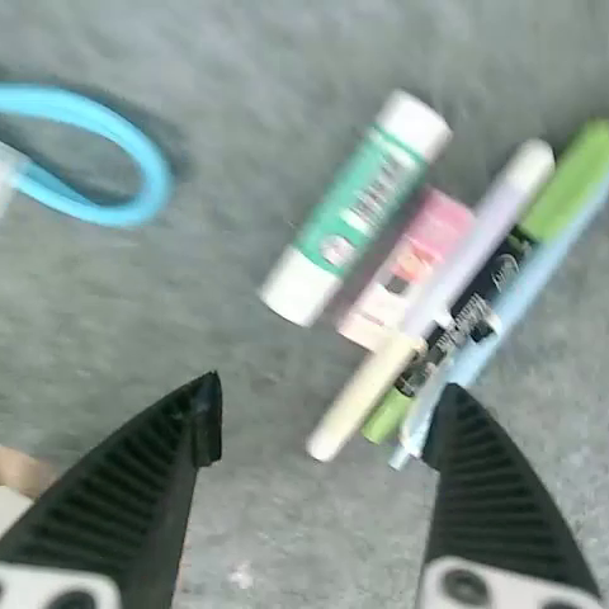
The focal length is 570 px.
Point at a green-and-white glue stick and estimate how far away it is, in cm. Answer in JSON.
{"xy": [357, 209], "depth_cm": 18.9}
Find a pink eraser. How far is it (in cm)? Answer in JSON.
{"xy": [412, 259], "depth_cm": 19.6}
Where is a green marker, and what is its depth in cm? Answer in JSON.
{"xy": [536, 222], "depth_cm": 19.8}
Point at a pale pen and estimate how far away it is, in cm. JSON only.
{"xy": [447, 291], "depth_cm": 20.3}
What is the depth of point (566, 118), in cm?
19.4
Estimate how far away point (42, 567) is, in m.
0.077
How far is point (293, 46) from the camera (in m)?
0.183
